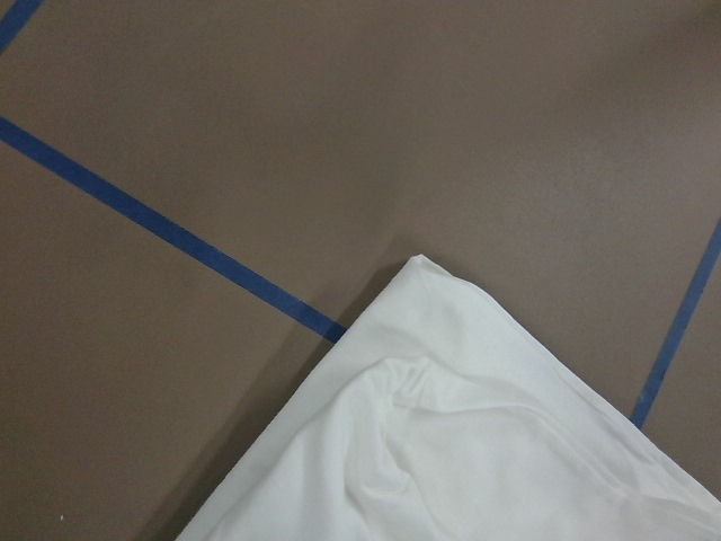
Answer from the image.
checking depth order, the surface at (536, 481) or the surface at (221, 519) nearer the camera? the surface at (221, 519)
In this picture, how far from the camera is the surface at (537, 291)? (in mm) 300 millimetres
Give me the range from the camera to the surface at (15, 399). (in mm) 244 millimetres
